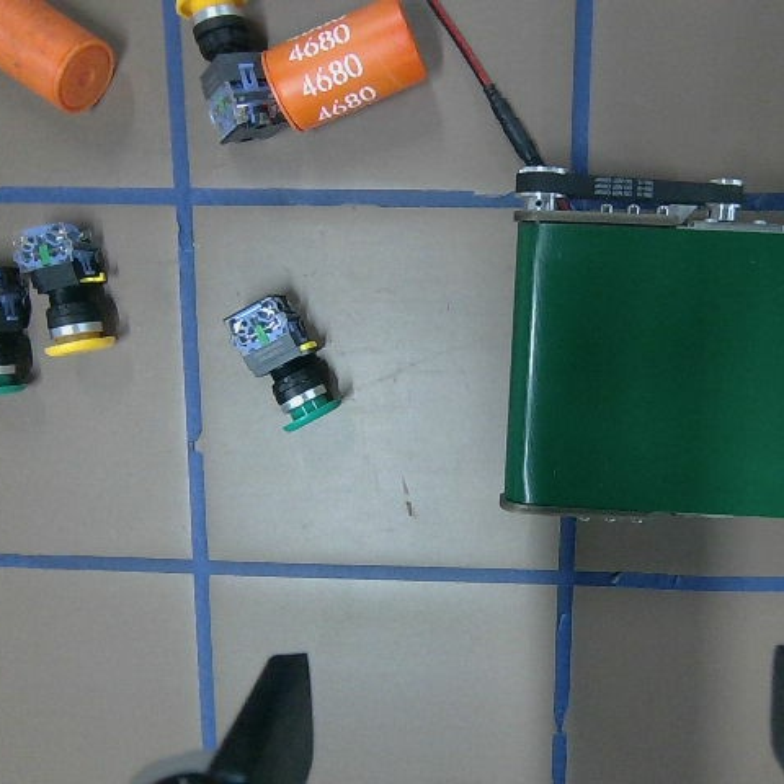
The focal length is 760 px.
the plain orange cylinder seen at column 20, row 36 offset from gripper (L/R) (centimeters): 26.1 to the left
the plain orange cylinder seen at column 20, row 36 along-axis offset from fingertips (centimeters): 27.1
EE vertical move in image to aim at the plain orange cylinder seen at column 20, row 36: up
